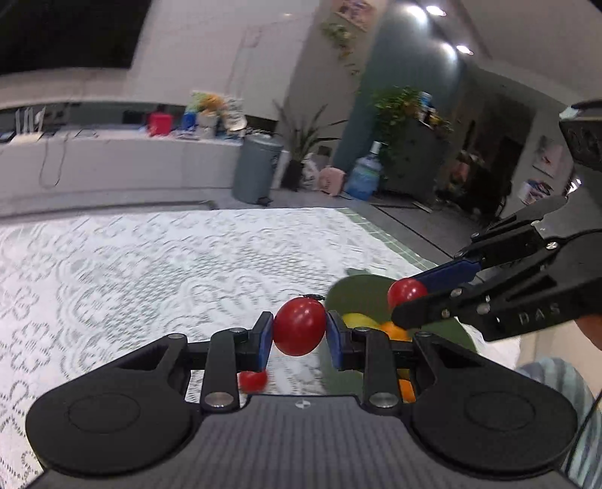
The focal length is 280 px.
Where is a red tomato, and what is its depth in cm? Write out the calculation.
Position in the image: (300, 323)
Edge pixels: (299, 297), (299, 356)
Size in pixels = 356 - 297 = 59 px
Real size ≈ 3.2 cm
Distance from the camera = focal length × real size / size in pixels = 280 × 3.2 / 59 = 15.2 cm
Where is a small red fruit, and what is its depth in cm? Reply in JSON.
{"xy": [251, 382], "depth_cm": 22.9}
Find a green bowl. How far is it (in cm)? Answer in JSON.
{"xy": [362, 294], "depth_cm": 34.7}
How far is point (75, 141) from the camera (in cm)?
102.0
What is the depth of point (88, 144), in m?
1.082
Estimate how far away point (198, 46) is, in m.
1.342
